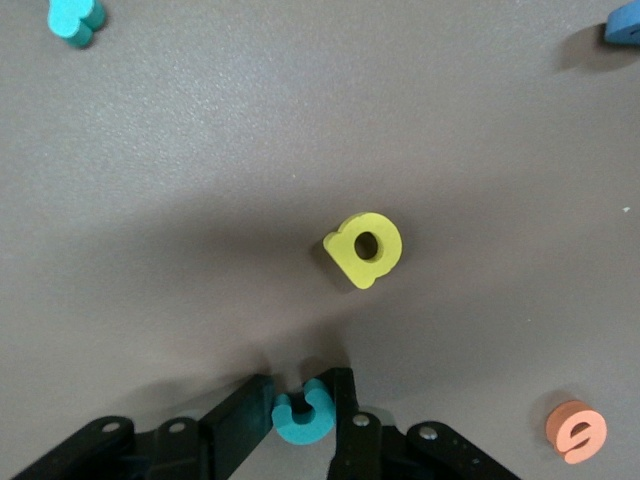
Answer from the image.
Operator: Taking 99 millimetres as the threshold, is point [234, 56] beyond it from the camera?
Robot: yes
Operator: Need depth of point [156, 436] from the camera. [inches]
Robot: 4.2
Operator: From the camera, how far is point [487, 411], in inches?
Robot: 6.7
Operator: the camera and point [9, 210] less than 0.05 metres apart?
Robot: no
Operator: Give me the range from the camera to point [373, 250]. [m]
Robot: 0.149
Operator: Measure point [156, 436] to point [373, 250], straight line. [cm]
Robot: 9.3
